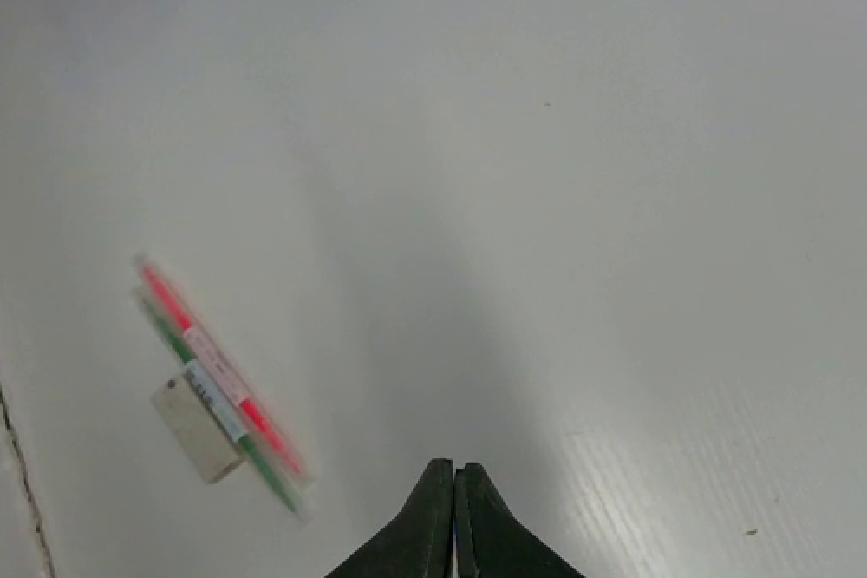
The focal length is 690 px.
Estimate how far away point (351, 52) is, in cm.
36.5
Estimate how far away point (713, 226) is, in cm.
33.1
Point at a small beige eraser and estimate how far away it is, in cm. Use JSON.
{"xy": [184, 415], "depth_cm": 33.8}
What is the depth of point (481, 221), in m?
0.34
